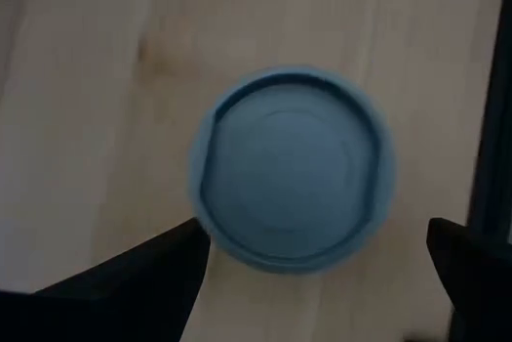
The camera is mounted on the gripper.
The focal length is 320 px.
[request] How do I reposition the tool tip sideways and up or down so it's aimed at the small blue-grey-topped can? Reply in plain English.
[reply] About 11 millimetres left and 26 millimetres up.
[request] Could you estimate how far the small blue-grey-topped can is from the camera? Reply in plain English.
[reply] 108 millimetres or so.
